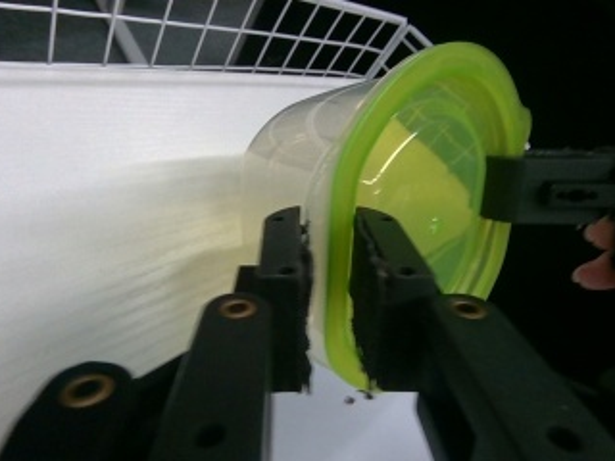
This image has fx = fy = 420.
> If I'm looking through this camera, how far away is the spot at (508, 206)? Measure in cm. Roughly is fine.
I'd estimate 15 centimetres.
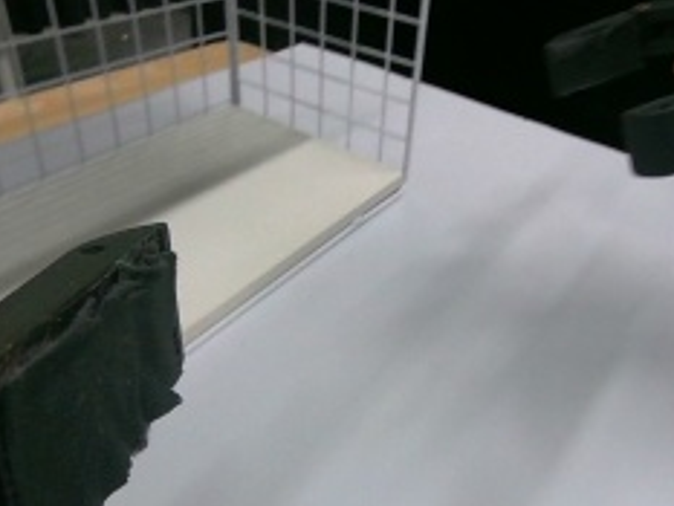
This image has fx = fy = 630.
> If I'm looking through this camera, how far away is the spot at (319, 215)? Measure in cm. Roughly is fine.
I'd estimate 38 centimetres.
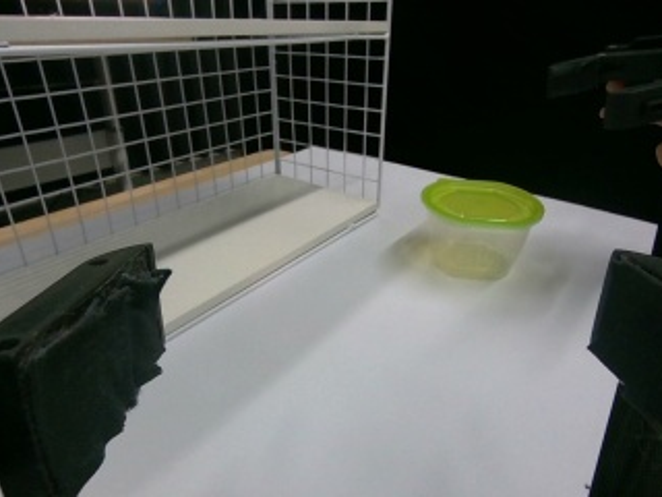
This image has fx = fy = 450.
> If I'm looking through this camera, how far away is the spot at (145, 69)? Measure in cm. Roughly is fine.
I'd estimate 51 centimetres.
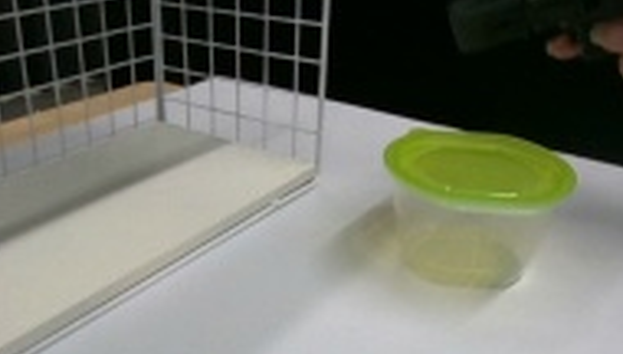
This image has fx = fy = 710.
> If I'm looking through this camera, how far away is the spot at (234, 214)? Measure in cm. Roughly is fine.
I'd estimate 44 centimetres.
